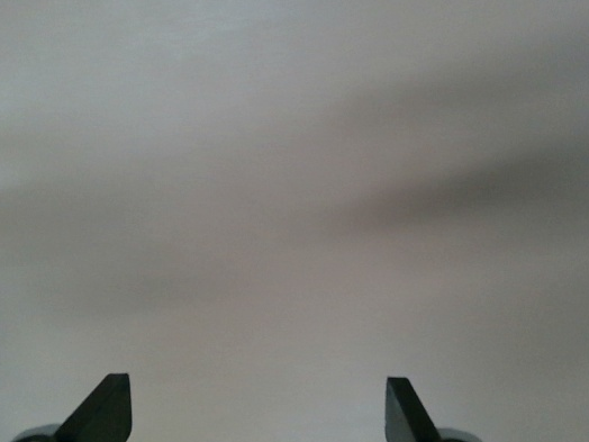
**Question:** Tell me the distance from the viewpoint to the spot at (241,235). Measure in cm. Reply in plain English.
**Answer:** From where the picture was taken, the spot at (241,235) is about 41.5 centimetres away.

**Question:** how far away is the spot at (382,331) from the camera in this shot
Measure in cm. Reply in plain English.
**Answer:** The distance from the camera to the spot at (382,331) is 43.5 centimetres.

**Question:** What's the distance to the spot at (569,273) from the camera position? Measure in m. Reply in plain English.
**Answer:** The camera sees the spot at (569,273) at a depth of 0.385 metres.

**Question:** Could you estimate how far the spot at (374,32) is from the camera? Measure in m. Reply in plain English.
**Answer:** The distance from the camera to the spot at (374,32) is 0.333 metres.

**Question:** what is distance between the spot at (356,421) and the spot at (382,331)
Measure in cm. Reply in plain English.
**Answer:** The vector from the spot at (356,421) to the spot at (382,331) has a length of 12.7 centimetres.

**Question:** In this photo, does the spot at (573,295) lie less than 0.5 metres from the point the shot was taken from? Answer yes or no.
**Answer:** yes

